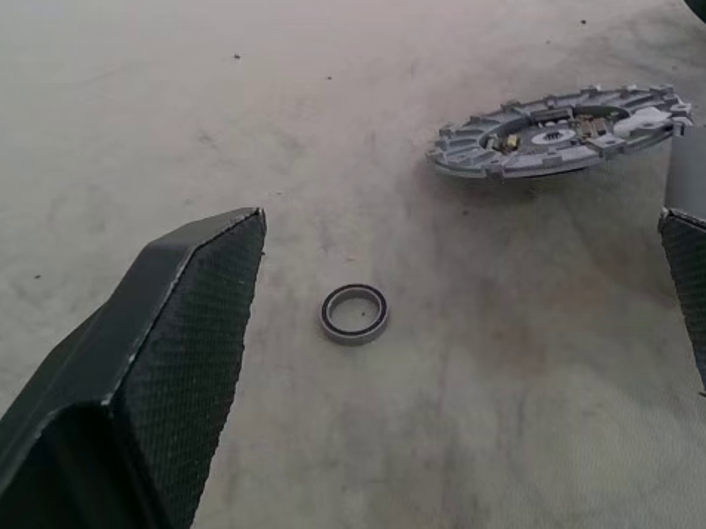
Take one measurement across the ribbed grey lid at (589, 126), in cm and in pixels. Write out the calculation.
True span ~ 9.1 cm
Endpoints: (431, 159), (690, 106)
Apparent span = sqrt((690 - 431)**2 + (159 - 106)**2) = 264 px
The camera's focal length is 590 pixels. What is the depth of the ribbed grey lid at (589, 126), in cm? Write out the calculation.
Depth = focal length * true span / apparent span = 590 * 9.1 / 264 = 20.3 cm
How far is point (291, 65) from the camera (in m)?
0.287
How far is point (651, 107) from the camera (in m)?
0.204
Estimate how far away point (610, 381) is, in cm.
14.8
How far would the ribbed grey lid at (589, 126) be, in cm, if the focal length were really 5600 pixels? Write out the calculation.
Depth = focal length * true span / apparent span = 5600 * 9.1 / 264 = 193.0 cm
